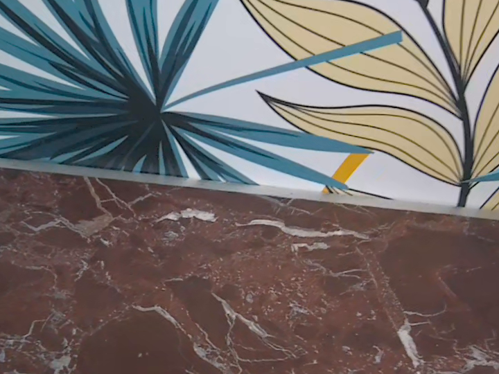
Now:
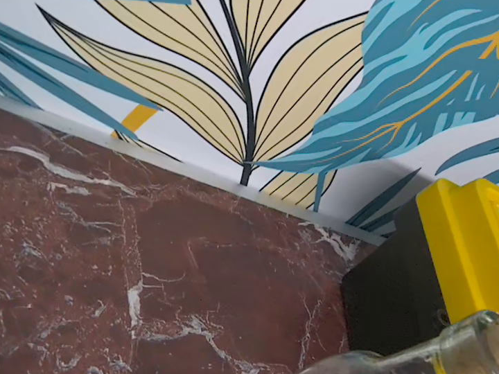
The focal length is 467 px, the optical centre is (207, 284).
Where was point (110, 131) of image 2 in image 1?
[321, 187]
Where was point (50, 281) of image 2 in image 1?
[325, 335]
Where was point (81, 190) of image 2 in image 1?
[320, 245]
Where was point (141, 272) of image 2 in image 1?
[403, 311]
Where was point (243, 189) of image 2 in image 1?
[463, 210]
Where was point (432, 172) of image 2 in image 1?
out of view
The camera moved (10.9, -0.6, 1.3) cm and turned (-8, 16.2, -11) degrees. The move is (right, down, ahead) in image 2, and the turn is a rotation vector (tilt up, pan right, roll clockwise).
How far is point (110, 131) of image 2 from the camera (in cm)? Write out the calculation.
Match in image 1: (321, 187)
Lens distortion: small, but non-square pixels can throw off triangulation
Depth by eye ~ 50.3 cm
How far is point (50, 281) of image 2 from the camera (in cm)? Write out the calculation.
Match in image 1: (325, 335)
Lens distortion: small
Without the rotation = (325, 335) rotated by (8, -16.2, 11) degrees = (186, 277)
Disparity in x = 186 - 50 = 136 px
Pixels from centre = 186 - 207 = -21 px
Depth = (focal length * move right - pixels from centre * move ahead) / disparity = (467 * 10.9 - (-21) * 1.3) / 136 = (5090.3 - (-27.3)) / 136 = 5117.6 / 136 = 37.6 cm
